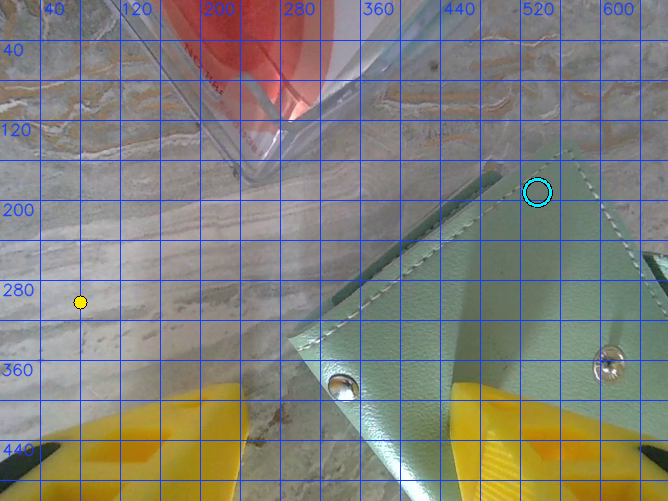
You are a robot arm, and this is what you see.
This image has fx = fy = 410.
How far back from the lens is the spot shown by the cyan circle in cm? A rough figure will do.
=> ~10 centimetres
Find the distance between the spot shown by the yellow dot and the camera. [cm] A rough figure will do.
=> ~9 centimetres
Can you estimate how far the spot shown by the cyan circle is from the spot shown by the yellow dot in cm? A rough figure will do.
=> ~11 centimetres
